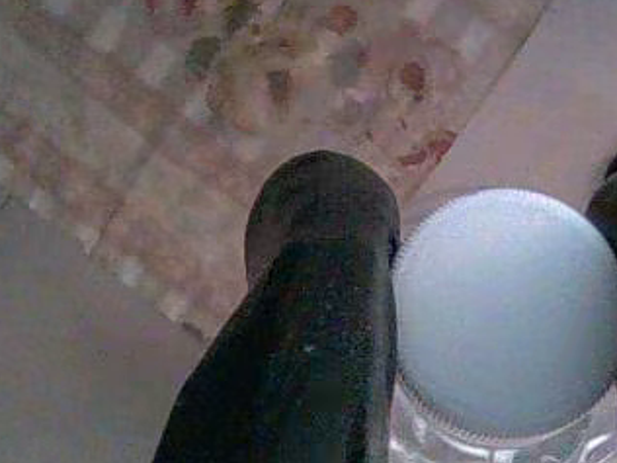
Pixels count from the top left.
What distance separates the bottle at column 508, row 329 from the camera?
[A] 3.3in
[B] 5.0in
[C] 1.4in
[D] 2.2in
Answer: A
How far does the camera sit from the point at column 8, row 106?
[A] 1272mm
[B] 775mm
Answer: B
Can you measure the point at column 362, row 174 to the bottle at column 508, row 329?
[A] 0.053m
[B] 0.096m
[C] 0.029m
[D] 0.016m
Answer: C
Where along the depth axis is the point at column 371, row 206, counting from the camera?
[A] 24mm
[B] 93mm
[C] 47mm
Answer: B
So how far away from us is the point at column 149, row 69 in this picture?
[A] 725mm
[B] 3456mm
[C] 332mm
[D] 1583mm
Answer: A
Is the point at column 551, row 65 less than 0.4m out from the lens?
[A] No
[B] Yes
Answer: A
